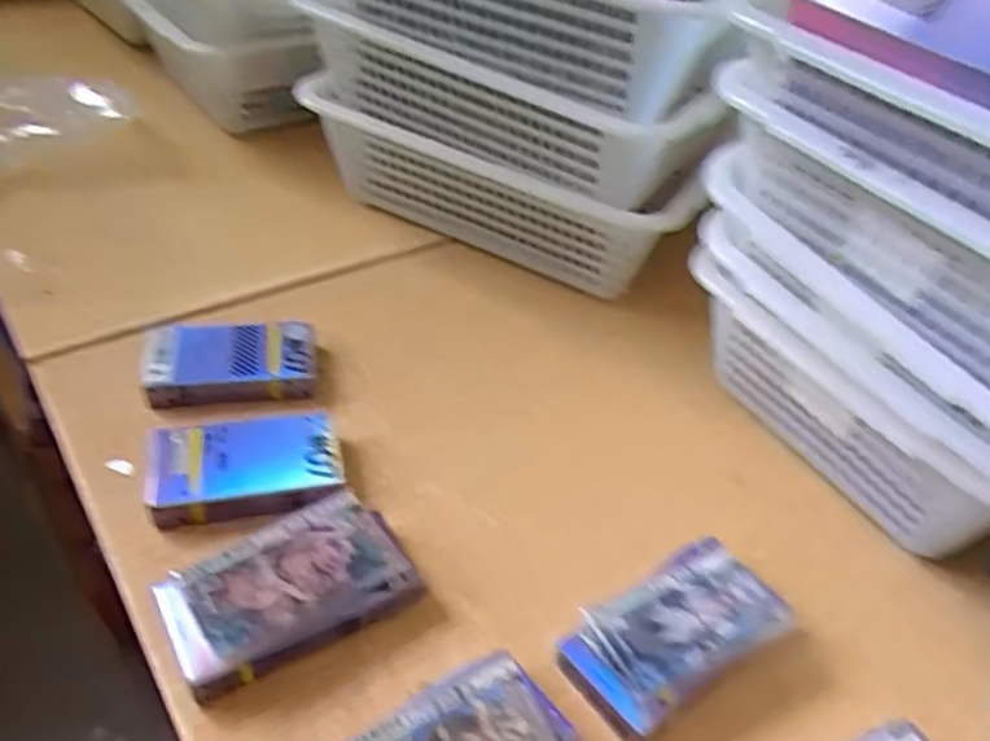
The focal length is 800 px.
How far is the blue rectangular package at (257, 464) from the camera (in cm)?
48.8
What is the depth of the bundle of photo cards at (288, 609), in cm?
42.0
